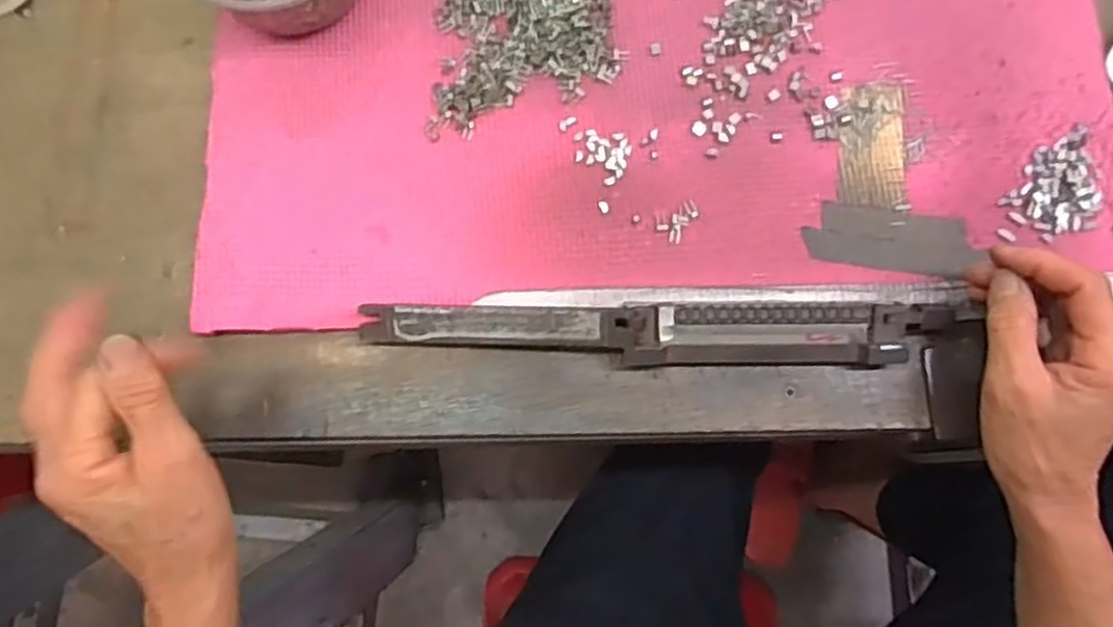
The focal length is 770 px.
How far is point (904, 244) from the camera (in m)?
0.424
